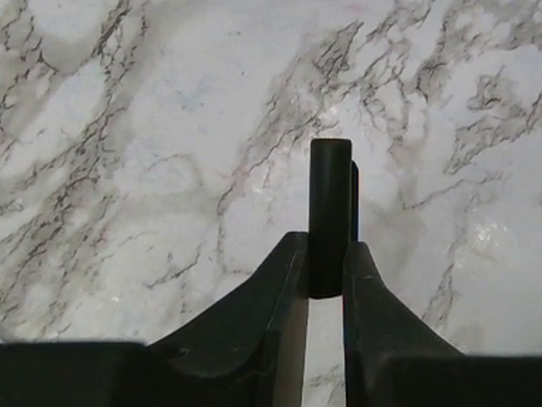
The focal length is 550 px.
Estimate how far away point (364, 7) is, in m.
0.323
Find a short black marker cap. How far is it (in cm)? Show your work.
Position in the image: (330, 211)
Endpoints: (329, 298), (335, 139)
Apparent size = sqrt((335 - 329)**2 + (298 - 139)**2) = 159 px
True size ~ 4.1 cm
Distance from the camera = focal length * true size / apparent size = 550 * 4.1 / 159 = 14.2 cm
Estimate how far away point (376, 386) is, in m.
0.041
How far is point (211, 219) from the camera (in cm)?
28.7
